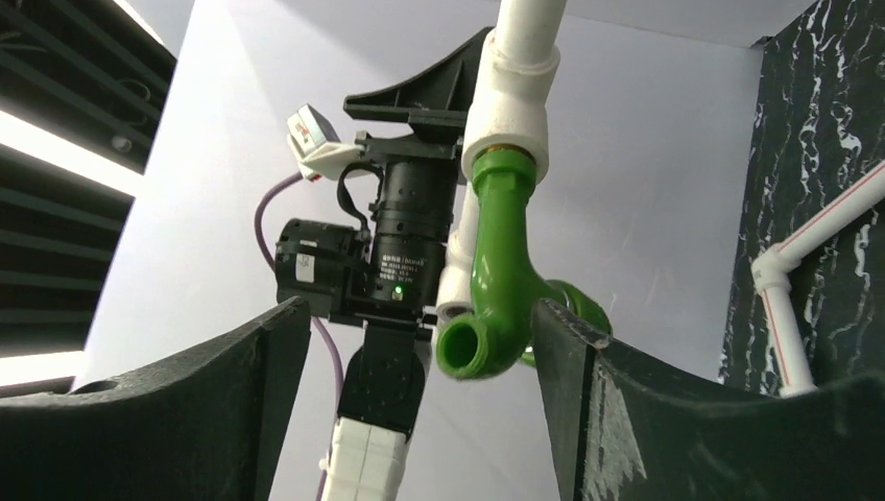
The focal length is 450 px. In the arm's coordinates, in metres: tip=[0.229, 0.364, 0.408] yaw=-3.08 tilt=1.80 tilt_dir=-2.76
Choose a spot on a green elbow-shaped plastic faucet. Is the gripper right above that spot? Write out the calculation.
Green elbow-shaped plastic faucet: pixel (483, 339)
Where the gripper would land: (488, 324)
Gap right in the picture: about -0.006 m
Gap up in the picture: about -0.007 m
Picture right, in the arm's axes = (cos(yaw), sin(yaw)) = (cos(-3.08), sin(-3.08)) = (-0.998, -0.062)
Picture up, in the arm's axes = (-sin(yaw), cos(yaw)) = (0.062, -0.998)
Move = gap right * picture right + gap up * picture up = -0.006 * (-0.998, -0.062) + (-0.007) * (0.062, -0.998) = (0.006, 0.007) m
New position = tip + move = (0.229, 0.364) + (0.006, 0.007) = (0.235, 0.371) m
Distance to move = sqrt(0.006^2 + 0.007^2) = 0.009 m
Lined up (within 0.02 m)? 0.009 < 0.02, so yes
